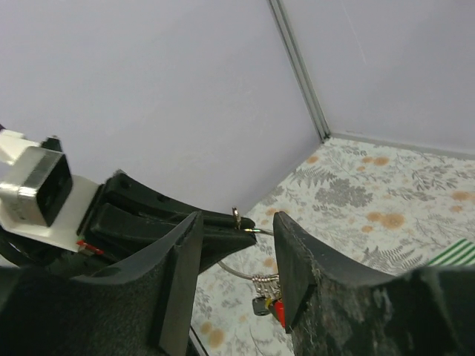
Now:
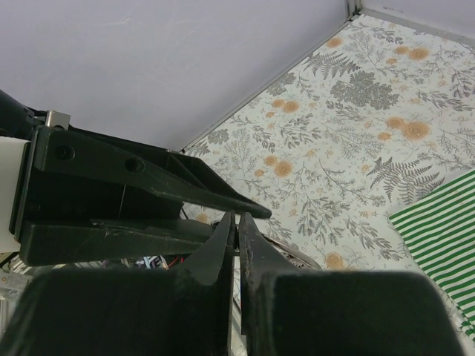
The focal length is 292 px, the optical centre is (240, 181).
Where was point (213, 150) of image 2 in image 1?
hidden
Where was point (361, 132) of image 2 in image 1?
[346, 228]
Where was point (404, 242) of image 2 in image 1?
hidden
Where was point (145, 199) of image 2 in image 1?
moved
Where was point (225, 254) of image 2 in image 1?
on the gripper
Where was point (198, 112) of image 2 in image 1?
hidden
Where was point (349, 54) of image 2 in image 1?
[325, 167]
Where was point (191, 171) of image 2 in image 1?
moved
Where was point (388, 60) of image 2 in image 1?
[358, 168]
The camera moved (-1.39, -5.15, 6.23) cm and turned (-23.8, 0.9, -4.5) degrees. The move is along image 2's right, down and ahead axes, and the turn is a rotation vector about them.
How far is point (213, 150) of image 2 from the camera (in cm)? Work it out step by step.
In image 1: hidden, so can't triangulate
Estimated depth ≈ 74.2 cm
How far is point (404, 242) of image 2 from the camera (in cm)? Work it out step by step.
In image 1: hidden, so can't triangulate
Estimated depth ≈ 46.3 cm
